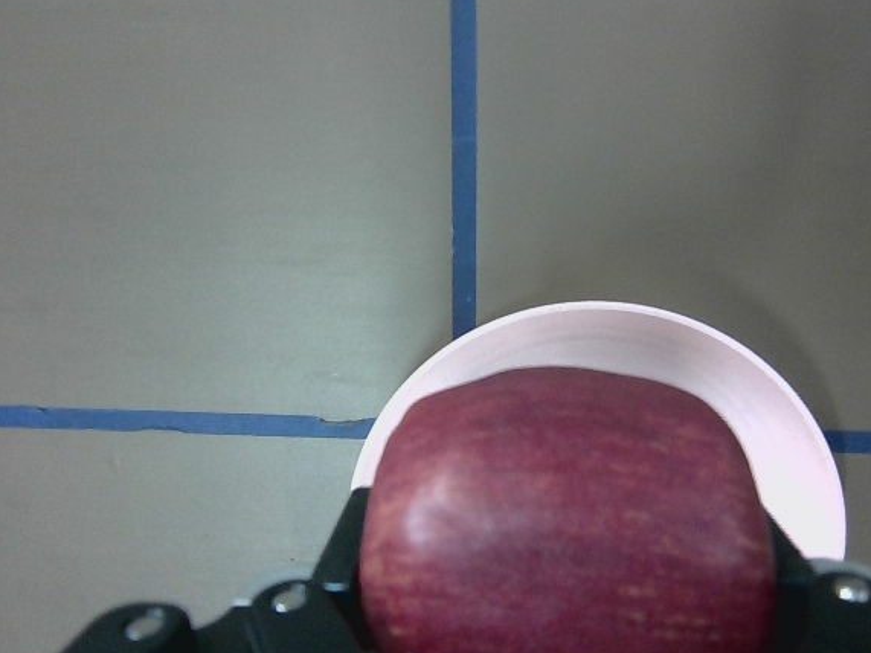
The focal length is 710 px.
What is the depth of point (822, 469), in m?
0.273
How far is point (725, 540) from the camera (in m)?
0.111
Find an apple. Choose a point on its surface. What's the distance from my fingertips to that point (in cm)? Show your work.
Where the fingertips would meet: at (547, 521), depth ≈ 15.9 cm
Apple: at (569, 563), depth ≈ 10.6 cm
Forward = object depth − fingertip depth = 10.6 − 15.9 = -5.3 cm
Right of the fingertips ≈ -0.1 cm
Down from the fingertips ≈ -0.7 cm
Straight-line distance = √(forward² + right² + down²) = √((-5.3)² + (-0.1)² + (-0.7)²) = 5.3 cm
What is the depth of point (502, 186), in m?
0.285
